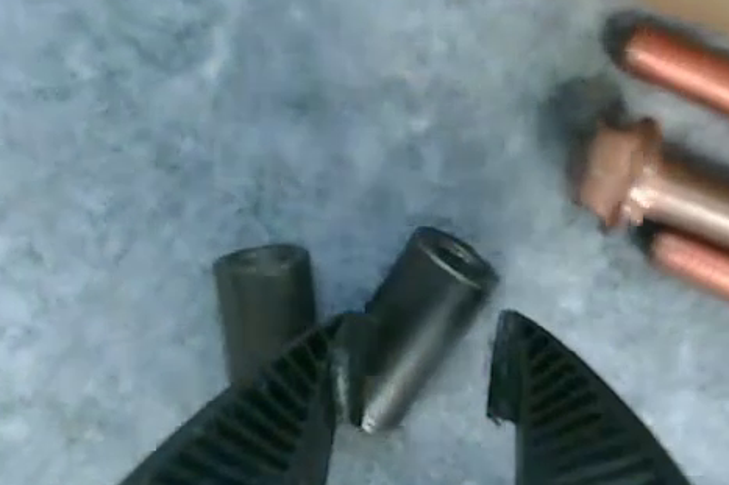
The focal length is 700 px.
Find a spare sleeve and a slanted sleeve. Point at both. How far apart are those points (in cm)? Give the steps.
Spare sleeve: at (263, 303), depth ≈ 12.5 cm
Slanted sleeve: at (436, 279), depth ≈ 12.2 cm
Gap in the image plane ≈ 3.1 cm
Depth gap = 12.5 - 12.2 = 0.3 cm
Total distance = √(gap in the image plane² + depth gap²) = √(3.1² + 0.3²) = 3.1 cm
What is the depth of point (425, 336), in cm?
12.4
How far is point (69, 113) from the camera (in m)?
0.138
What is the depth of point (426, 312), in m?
0.123
